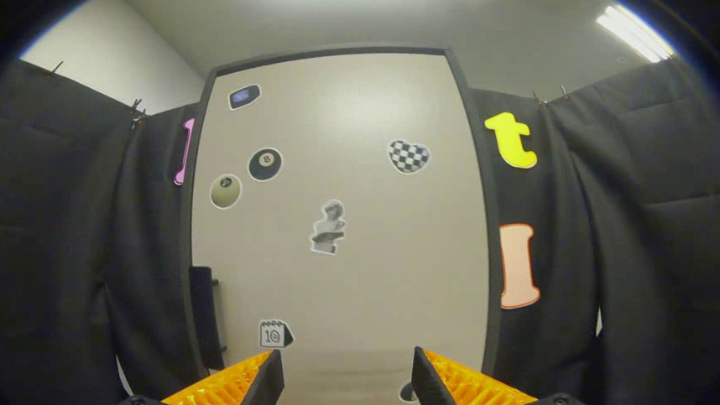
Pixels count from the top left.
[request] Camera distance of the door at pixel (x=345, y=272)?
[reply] 275mm
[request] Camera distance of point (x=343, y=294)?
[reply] 269mm
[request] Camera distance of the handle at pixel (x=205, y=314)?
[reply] 232mm
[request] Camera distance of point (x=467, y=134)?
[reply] 306mm
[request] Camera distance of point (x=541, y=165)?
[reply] 892mm
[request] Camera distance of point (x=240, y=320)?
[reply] 263mm
